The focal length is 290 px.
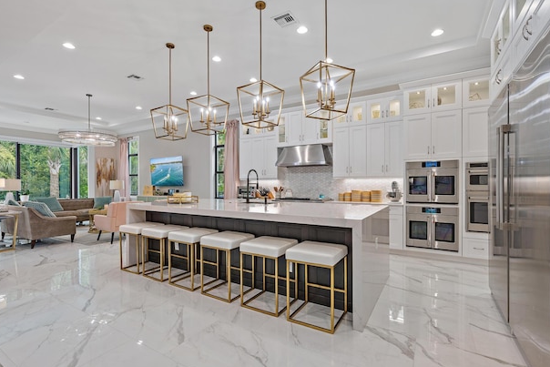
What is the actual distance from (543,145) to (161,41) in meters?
4.30

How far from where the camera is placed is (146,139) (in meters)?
9.16

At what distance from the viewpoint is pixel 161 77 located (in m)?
5.45

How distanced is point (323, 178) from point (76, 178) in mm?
9493

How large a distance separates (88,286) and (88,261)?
4.33 feet

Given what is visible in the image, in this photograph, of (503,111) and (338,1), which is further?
(338,1)

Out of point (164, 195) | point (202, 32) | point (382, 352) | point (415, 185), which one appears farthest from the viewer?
point (164, 195)

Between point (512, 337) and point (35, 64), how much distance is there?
279 inches

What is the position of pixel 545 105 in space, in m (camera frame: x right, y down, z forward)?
(1.50, -0.43, 1.59)

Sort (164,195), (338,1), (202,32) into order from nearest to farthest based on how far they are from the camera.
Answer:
(338,1) → (202,32) → (164,195)

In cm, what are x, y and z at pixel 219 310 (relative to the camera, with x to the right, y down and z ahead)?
(-52, 121, 273)

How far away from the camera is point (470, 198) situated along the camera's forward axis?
425cm

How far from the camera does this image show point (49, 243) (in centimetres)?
598

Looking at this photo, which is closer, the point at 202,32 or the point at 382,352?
the point at 382,352

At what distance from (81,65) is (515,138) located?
19.3 ft

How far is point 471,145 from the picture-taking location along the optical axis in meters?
4.24

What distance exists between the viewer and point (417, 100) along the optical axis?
4.80 metres

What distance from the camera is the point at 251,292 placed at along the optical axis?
10.4 ft

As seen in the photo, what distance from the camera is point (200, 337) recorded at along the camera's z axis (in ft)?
7.41

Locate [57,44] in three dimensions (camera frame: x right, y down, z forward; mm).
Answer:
(-3068, -1969, 4132)

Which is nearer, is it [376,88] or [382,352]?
[382,352]

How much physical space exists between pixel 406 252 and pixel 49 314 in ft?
15.6

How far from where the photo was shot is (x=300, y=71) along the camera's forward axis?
16.9 feet
